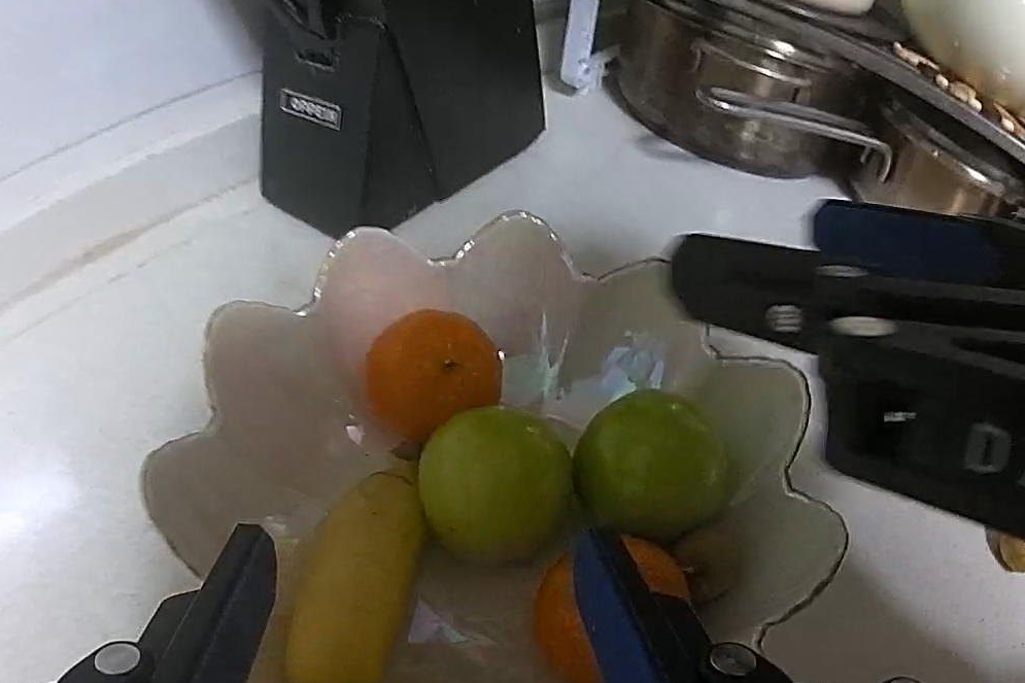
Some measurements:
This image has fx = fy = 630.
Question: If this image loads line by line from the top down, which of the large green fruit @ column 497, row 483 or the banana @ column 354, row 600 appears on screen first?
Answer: the large green fruit

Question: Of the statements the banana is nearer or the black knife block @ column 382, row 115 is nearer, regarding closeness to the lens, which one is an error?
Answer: the black knife block is nearer

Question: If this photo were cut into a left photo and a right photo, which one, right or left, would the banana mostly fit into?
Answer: left

